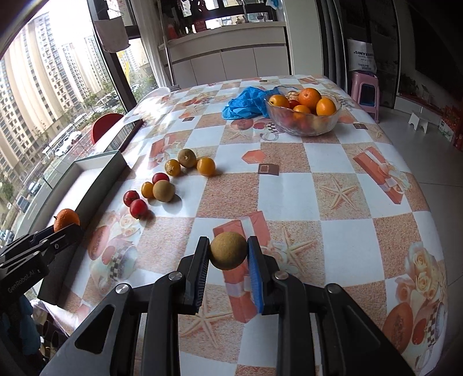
To grasp the brown round fruit located at (187, 158), the gripper must open about 2.6 centimeters.
